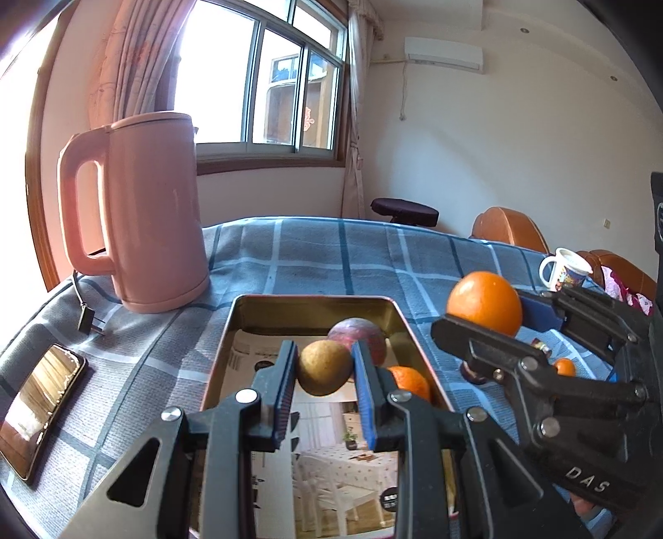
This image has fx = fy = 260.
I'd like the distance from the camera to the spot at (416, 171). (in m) 2.23 metres.
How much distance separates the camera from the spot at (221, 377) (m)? 0.17 metres.
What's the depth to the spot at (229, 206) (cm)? 122 centimetres.
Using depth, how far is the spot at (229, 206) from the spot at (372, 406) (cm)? 133 centimetres.
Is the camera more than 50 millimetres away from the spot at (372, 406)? Yes.
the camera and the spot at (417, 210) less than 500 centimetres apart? Yes.
